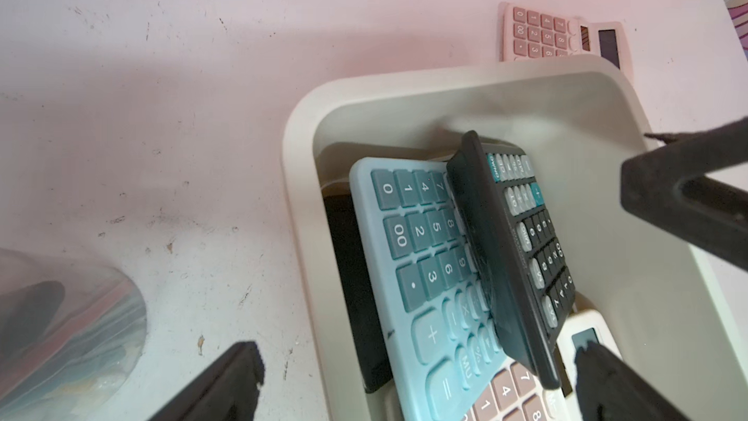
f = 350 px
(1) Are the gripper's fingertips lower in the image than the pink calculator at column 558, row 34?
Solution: yes
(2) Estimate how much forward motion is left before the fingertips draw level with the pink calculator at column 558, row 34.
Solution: 14.2 in
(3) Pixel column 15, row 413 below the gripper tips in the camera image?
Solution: yes
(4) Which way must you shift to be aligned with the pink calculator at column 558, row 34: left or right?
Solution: right
